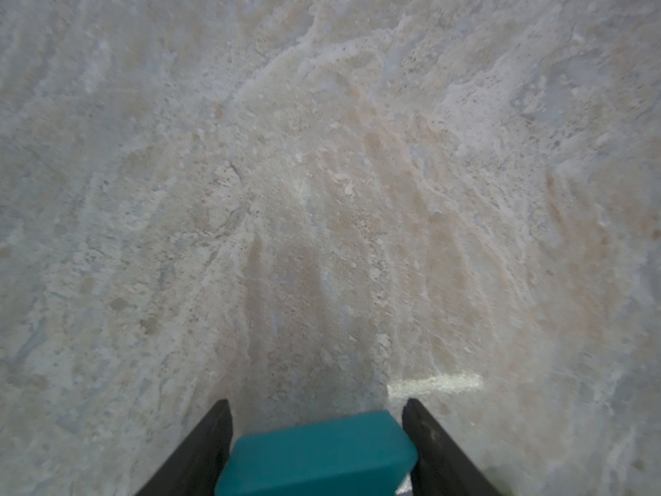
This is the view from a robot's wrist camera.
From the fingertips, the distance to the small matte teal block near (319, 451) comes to 12 millimetres.
